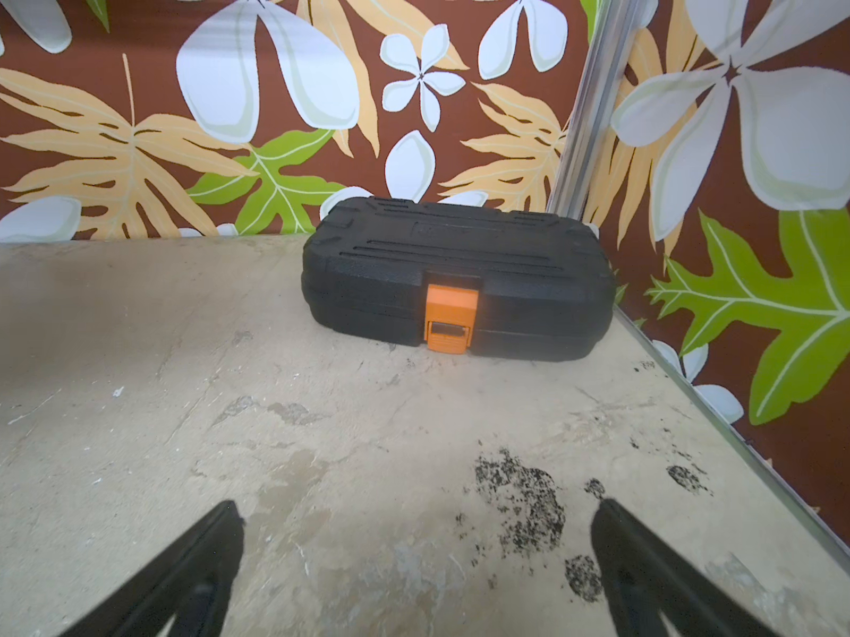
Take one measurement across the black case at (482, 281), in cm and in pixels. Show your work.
Physical span ≈ 23.2 cm
Edge pixels: (302, 263), (614, 295)
Apparent span = √((614 − 302)² + (295 − 263)²) = 314 px
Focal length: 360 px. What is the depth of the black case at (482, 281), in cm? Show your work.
Depth = focal length × physical span / apparent span = 360 × 23.2 / 314 = 26.6 cm
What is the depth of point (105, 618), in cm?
6.0
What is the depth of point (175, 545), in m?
0.076
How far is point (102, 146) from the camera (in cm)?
39.6
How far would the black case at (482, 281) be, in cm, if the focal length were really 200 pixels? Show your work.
Depth = focal length × physical span / apparent span = 200 × 23.2 / 314 = 14.8 cm
